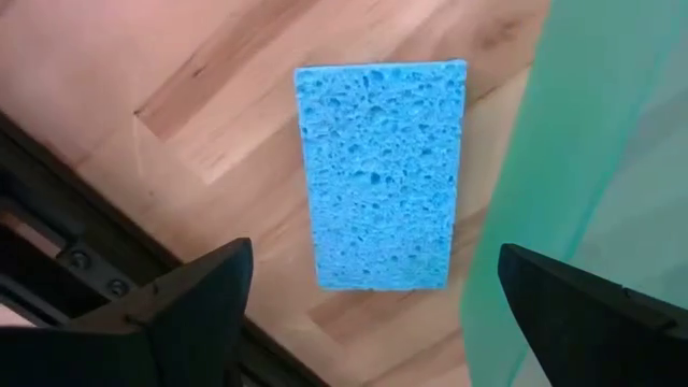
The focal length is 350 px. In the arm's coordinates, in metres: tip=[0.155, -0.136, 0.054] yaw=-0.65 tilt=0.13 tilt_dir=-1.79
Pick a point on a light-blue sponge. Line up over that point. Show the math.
Light-blue sponge: at (382, 172)
Spot straight below the gripper: (366, 198)
Offset right in the picture ≈ 0.006 m
Offset up in the picture ≈ 0.012 m
Picture right, in the arm's axes = (cos(yaw), sin(yaw)) = (cos(-0.65), sin(-0.65)) = (0.796, -0.605)
Picture up, in the arm's axes = (-sin(yaw), cos(yaw)) = (0.605, 0.796)
Move = offset right × picture right + offset up × picture up = 0.006 × (0.796, -0.605) + 0.012 × (0.605, 0.796) = (0.012, 0.006) m
Target = tip + move = (0.155, -0.136) + (0.012, 0.006) = (0.167, -0.130) m
Length of the move = √(0.012² + 0.006²) = 0.013 m
Lined up to begin with (within 0.02 m)? 0.013 < 0.02, so yes
